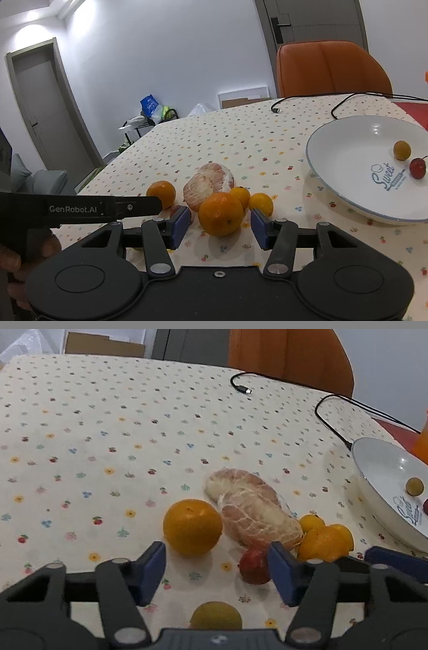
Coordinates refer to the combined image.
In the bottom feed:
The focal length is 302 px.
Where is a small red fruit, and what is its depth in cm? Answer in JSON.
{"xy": [254, 566], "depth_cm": 18.8}
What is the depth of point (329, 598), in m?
0.076
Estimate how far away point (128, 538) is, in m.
0.197
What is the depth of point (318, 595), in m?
0.078
